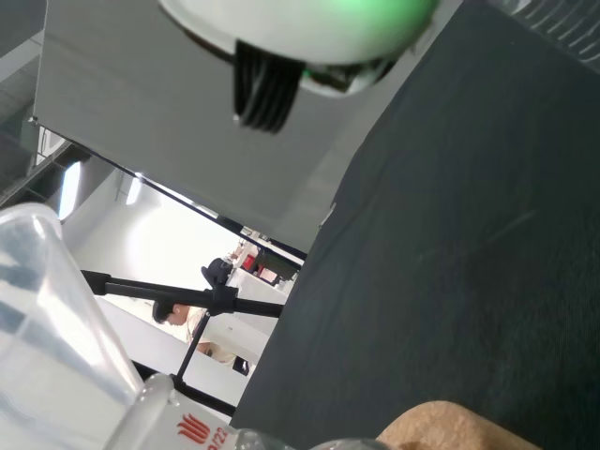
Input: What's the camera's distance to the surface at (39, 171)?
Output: Roughly 5.23 meters
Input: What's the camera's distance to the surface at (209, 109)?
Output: Roughly 1.78 meters
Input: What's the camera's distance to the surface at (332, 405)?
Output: Roughly 0.32 meters
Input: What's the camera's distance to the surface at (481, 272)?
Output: Roughly 0.23 meters
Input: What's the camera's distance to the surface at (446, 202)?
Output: Roughly 0.32 meters
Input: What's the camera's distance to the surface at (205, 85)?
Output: Roughly 1.71 meters
